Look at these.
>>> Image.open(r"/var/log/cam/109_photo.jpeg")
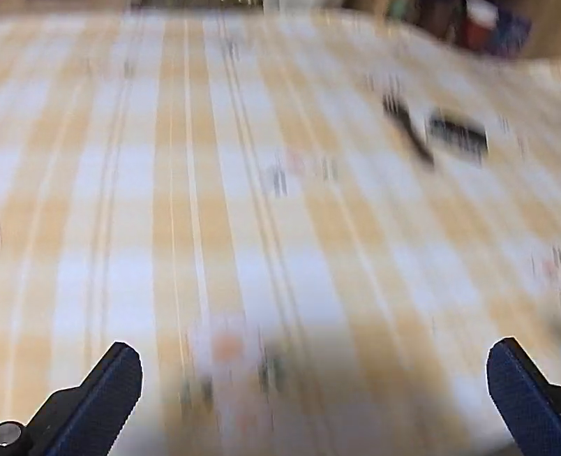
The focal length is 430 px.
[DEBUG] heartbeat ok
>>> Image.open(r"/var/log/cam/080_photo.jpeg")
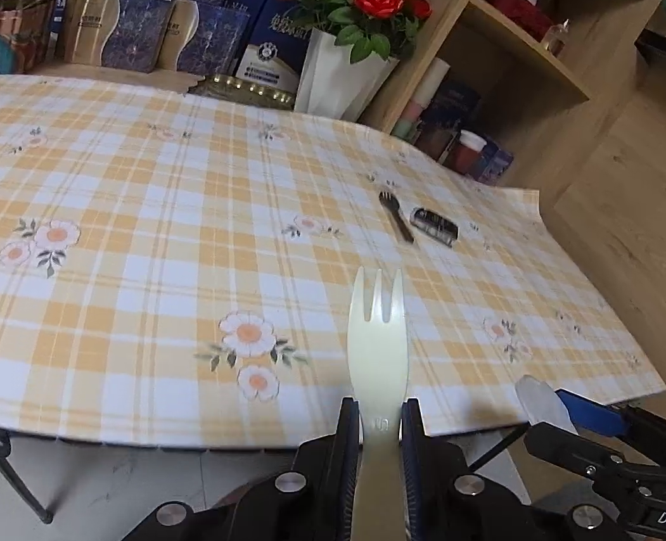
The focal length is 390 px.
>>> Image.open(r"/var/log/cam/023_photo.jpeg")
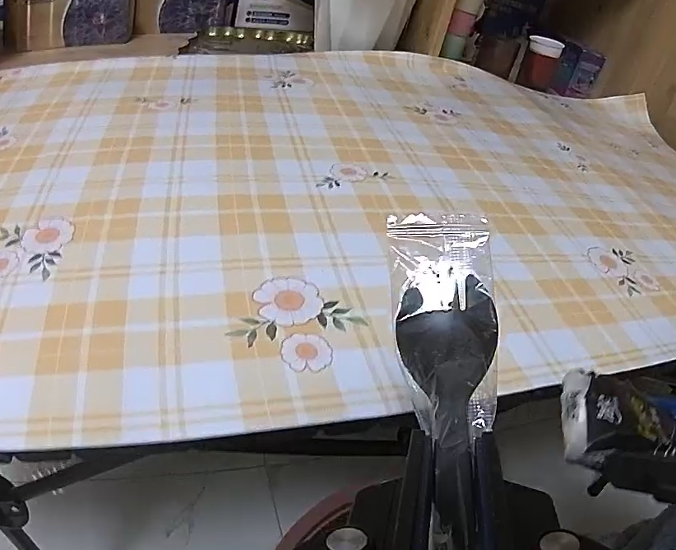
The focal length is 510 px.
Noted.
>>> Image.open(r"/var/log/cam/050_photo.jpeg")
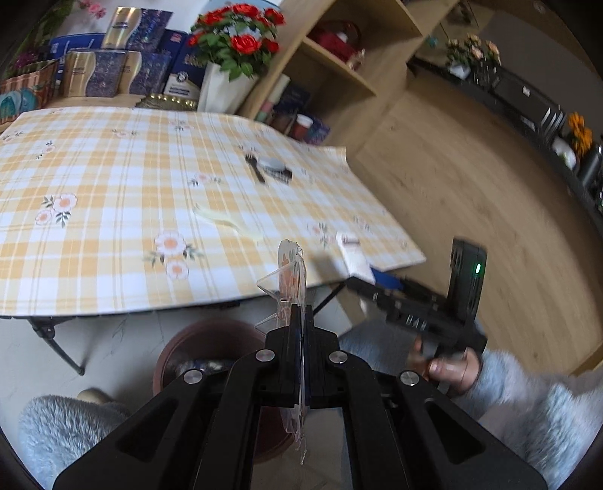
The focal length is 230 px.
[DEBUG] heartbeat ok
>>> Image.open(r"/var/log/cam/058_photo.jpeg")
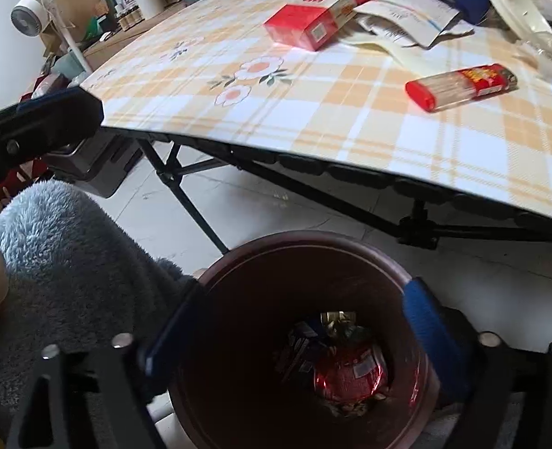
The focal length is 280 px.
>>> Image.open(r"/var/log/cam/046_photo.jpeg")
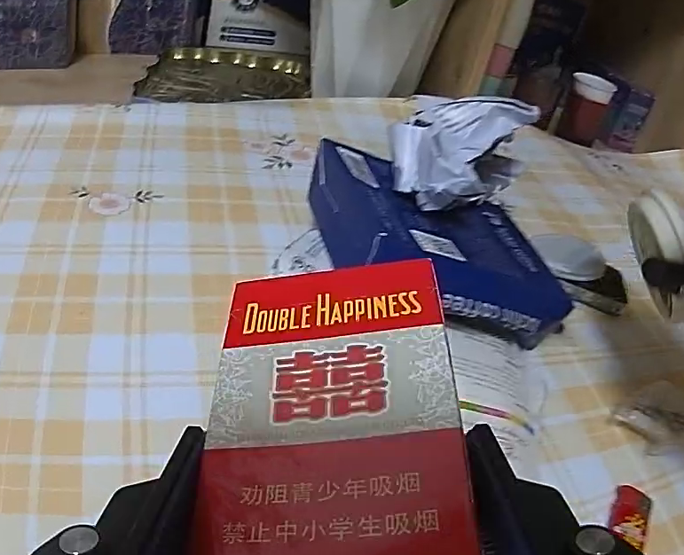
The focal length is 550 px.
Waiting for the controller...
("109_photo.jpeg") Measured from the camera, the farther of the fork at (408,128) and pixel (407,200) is the fork at (408,128).
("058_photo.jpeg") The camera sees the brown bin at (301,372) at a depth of 37 cm.
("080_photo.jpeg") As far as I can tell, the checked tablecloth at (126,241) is 27 cm from the camera.
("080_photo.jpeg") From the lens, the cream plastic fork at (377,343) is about 13 cm away.
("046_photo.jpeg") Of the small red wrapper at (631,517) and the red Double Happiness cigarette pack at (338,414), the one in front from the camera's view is the red Double Happiness cigarette pack.
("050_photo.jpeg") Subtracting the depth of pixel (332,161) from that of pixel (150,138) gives -52 cm.
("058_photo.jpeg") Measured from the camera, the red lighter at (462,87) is 12 cm away.
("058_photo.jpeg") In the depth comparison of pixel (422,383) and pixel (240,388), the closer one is pixel (422,383).
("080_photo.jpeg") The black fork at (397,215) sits 49 cm from the camera.
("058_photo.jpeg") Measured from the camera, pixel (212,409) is 26 cm away.
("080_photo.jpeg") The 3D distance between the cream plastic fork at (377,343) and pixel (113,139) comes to 40 cm.
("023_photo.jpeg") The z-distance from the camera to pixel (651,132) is 80 cm.
